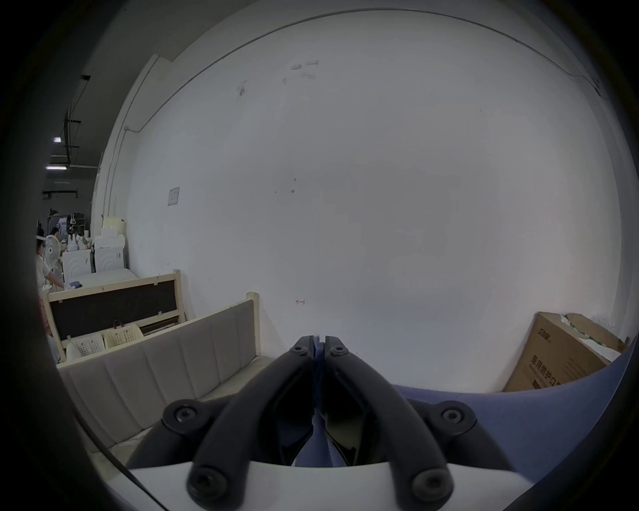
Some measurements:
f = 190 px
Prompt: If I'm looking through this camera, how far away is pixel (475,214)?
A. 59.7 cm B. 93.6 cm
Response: A.

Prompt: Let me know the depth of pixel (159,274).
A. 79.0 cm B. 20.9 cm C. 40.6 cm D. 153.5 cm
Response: D.

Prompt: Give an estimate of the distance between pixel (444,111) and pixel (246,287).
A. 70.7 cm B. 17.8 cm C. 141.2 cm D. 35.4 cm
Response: C.

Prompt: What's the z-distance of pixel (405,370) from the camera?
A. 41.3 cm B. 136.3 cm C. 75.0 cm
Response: C.

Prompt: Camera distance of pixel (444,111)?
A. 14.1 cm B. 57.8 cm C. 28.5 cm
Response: B.

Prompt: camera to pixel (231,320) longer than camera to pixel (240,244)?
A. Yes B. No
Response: B.

